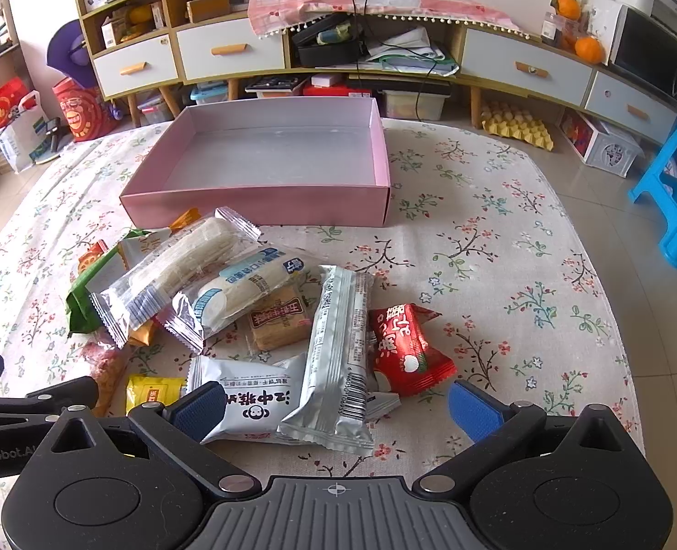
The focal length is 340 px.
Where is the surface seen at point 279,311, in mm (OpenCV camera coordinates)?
(-40, 25, 229)

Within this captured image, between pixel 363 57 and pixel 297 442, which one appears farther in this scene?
pixel 363 57

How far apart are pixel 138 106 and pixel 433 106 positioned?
3.728 feet

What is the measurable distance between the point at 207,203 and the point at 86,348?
6.37 inches

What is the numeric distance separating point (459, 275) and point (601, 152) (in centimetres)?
122.6

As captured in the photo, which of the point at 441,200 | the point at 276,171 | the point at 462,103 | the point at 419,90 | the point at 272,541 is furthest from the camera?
the point at 462,103

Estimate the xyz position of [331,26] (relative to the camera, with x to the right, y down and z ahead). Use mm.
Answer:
(-20, -748, 829)

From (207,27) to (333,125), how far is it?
843mm

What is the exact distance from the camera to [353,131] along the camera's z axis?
1.373ft

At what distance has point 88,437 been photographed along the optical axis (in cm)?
6.0

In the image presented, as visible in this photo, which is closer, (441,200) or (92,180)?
(441,200)

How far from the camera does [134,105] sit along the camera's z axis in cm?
108.5

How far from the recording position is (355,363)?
18.4 centimetres

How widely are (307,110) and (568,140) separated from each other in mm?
1278

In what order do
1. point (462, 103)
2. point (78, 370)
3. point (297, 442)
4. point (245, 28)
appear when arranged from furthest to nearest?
point (462, 103)
point (245, 28)
point (78, 370)
point (297, 442)

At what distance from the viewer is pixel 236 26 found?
0.84m

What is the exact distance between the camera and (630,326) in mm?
627

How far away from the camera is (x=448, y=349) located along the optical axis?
0.761 feet

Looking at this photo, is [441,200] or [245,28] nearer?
[441,200]

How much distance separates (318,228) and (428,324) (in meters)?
0.13

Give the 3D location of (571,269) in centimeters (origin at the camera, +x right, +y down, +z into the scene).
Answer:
(22.3, -1.0, 27.5)

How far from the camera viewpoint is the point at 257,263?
0.24 metres

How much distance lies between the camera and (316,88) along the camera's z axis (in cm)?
102.9
